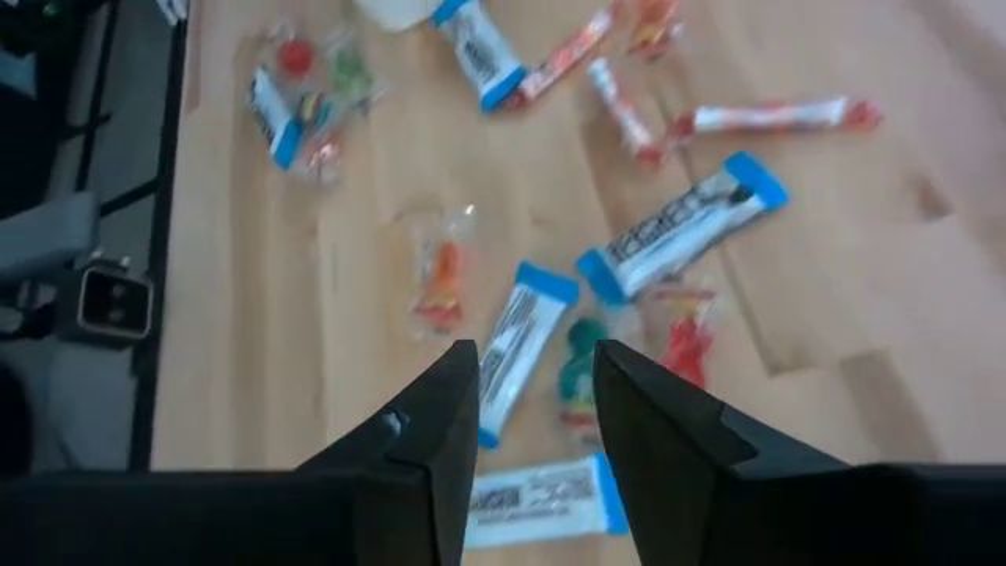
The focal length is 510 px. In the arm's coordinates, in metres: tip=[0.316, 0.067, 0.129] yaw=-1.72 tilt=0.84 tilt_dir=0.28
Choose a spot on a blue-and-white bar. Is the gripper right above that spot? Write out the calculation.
Blue-and-white bar: at (511, 349)
Going straight down, the gripper lands at: (655, 428)
Error right in the image: about -0.061 m
Error up in the image: about 0.036 m
Image right, in the arm's axes = (cos(yaw), sin(yaw)) = (cos(-1.72), sin(-1.72)) = (-0.149, -0.989)
Image up, in the arm's axes = (-sin(yaw), cos(yaw)) = (0.989, -0.149)
Move = error right * image right + error up * image up = -0.061 * (-0.149, -0.989) + 0.036 * (0.989, -0.149) = (0.045, 0.055) m
Target = tip + move = (0.316, 0.067) + (0.045, 0.055) = (0.361, 0.122) m
Distance to move = sqrt(0.045^2 + 0.055^2) = 0.071 m
Lined up (within 0.02 m)? 0.071 >= 0.02, so no
